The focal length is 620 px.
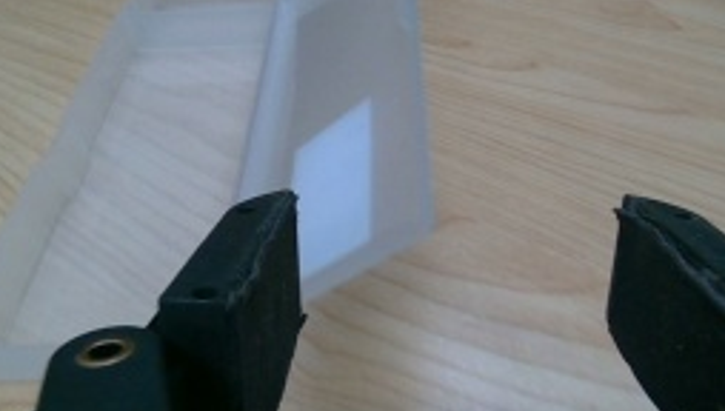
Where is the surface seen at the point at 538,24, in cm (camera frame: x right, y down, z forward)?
(8.4, -8.6, 29.1)

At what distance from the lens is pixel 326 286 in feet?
0.608

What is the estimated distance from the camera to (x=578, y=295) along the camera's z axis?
186mm

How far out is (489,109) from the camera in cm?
25.0

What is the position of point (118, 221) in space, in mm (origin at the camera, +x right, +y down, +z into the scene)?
(-85, 6, 223)

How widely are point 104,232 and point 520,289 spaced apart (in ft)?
0.466

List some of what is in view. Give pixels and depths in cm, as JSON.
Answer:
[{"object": "box", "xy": [229, 121], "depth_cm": 25.7}]

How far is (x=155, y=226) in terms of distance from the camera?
0.720 ft

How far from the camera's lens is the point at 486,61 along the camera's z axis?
0.896ft

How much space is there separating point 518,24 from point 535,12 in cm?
1.5

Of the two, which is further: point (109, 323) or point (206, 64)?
point (206, 64)

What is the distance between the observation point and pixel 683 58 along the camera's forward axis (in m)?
0.266

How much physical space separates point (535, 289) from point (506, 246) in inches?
0.74

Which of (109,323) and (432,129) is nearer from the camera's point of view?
(109,323)

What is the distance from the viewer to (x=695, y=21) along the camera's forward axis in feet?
0.935

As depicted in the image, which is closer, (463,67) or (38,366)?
(38,366)

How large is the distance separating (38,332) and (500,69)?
20.0 centimetres

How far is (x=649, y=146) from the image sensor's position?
0.229 meters
